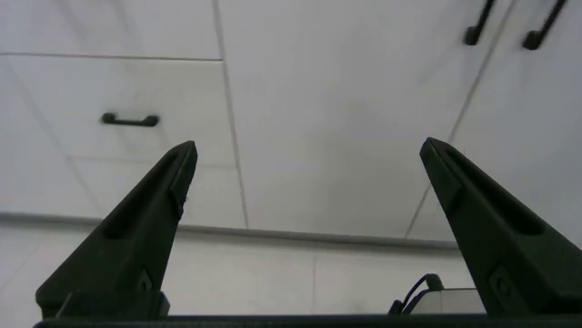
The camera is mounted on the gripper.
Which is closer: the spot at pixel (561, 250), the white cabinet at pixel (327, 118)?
spot at pixel (561, 250)
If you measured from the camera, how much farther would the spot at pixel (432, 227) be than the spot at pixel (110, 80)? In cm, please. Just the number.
18.5
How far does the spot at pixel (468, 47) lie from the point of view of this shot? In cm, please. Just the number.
42.4
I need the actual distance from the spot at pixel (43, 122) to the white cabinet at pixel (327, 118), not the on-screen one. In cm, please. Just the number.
54.0
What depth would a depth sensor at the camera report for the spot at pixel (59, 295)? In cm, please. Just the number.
6.6
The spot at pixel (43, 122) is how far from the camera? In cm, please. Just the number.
56.3
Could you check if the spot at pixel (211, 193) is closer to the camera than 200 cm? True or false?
true
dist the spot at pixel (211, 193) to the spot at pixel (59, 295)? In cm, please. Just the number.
60.4
